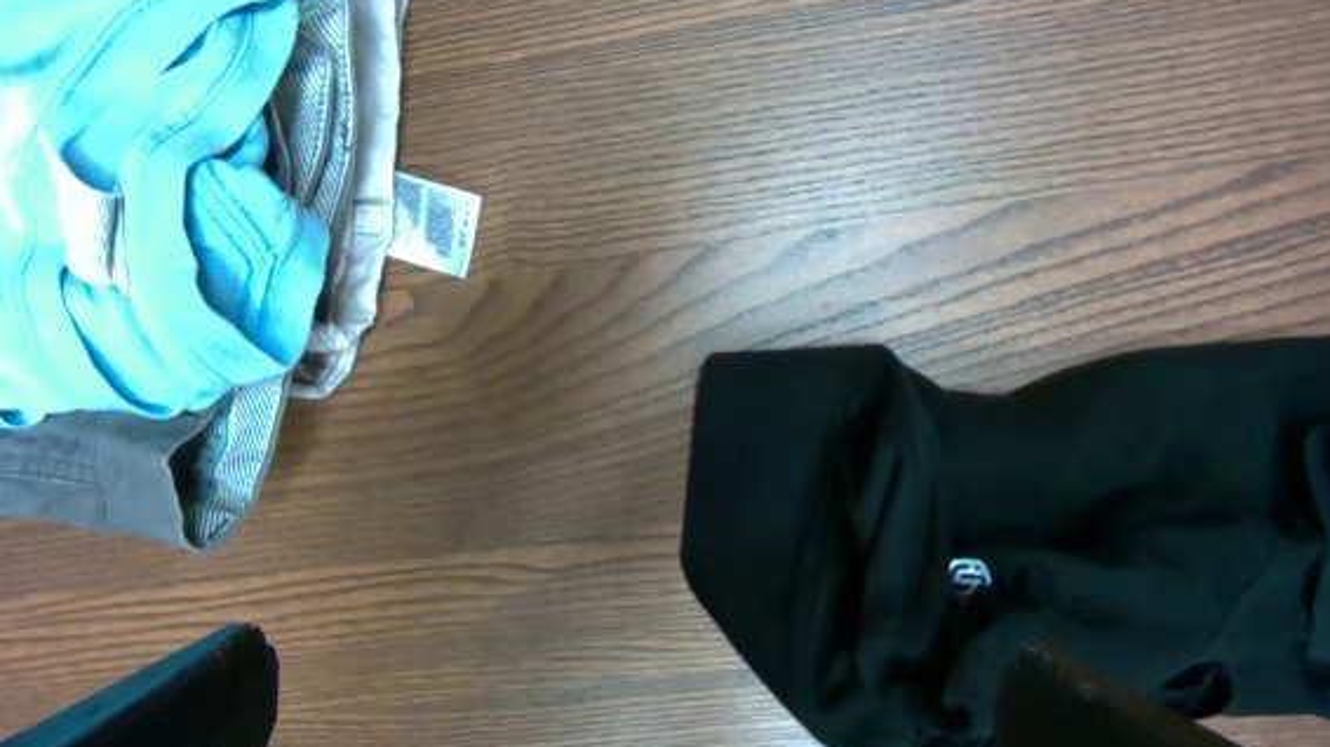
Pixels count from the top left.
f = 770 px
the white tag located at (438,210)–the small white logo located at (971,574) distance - 25.7 centimeters
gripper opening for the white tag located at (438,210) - 3.4 centimeters
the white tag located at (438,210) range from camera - 32.8 centimeters
